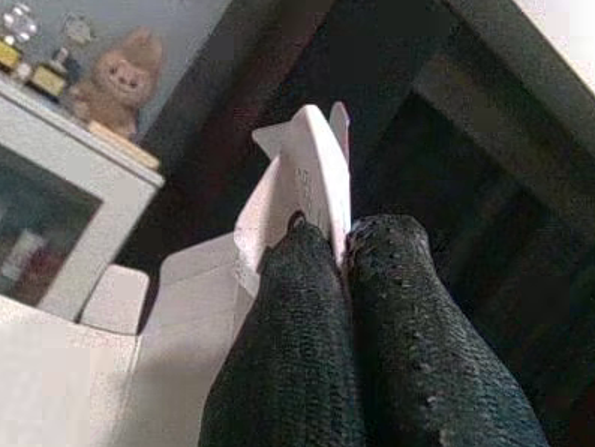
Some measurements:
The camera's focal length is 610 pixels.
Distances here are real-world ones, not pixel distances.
straight-line distance the spot at (50,177) to the spot at (360,354)	99.0 cm.
distance camera to the spot at (50,177)	96.9 cm.
the spot at (132,83) distance from the spot at (336,260)	120.9 cm.
